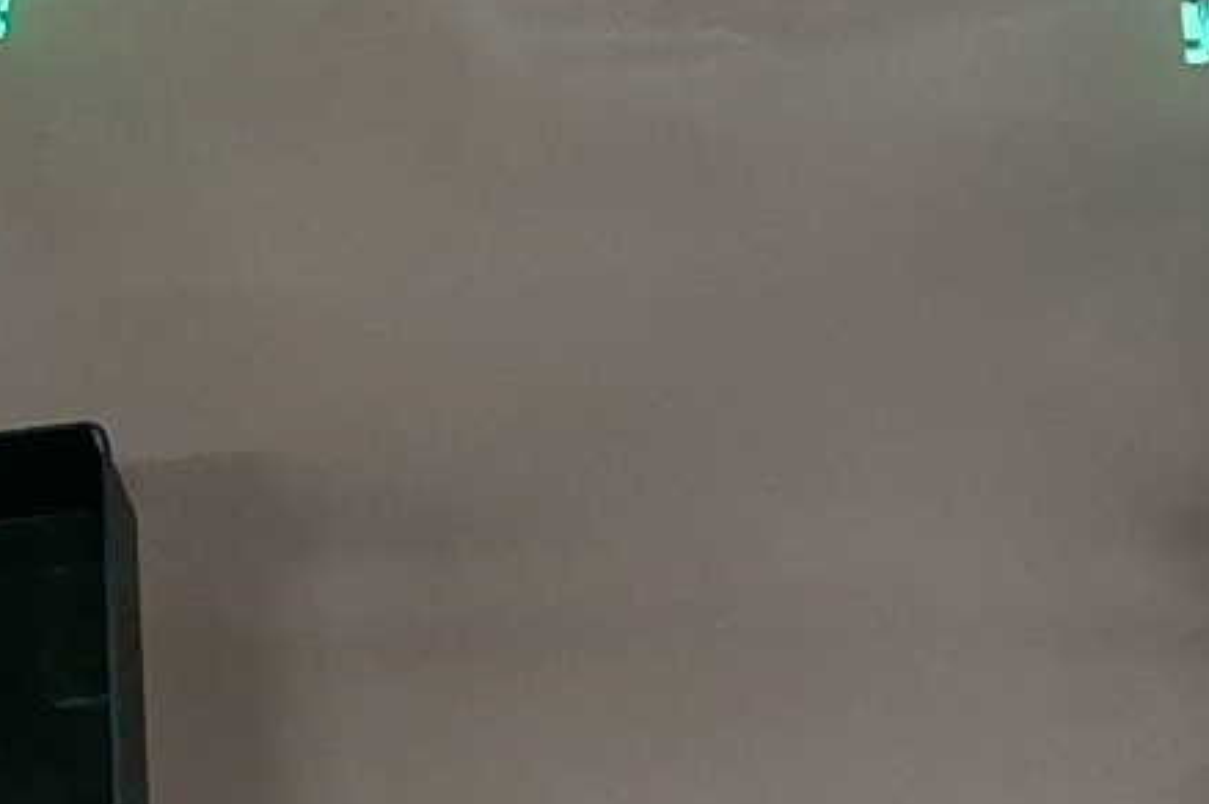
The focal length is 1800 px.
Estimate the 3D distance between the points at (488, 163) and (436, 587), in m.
0.310
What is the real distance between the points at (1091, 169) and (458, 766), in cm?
59.5
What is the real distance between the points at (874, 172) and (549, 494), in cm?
32.4
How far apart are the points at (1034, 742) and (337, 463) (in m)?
0.470
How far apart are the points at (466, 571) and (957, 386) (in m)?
0.342
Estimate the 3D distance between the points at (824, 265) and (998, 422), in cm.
15.7
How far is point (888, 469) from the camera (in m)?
1.154
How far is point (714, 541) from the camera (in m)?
1.133
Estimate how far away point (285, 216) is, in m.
1.212
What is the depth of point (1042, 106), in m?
1.237
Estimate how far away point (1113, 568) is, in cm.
113.1
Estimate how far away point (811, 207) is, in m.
1.215
